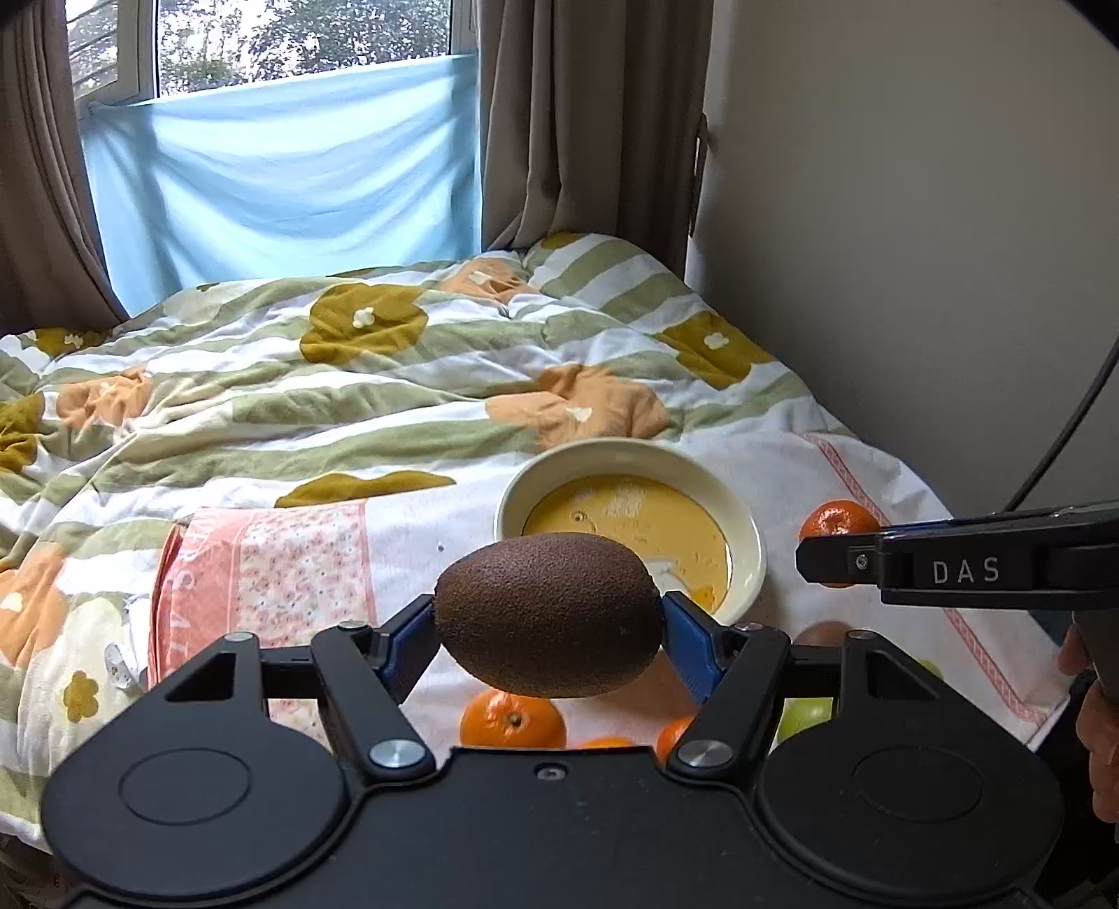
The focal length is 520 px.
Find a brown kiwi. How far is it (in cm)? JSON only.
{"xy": [542, 613], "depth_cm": 12.4}
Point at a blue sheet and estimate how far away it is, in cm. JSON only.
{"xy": [347, 168], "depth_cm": 117.3}
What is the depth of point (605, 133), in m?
1.082
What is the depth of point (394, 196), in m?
1.276
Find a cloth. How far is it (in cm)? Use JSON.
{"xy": [592, 93], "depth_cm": 99.4}
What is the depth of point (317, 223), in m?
1.238
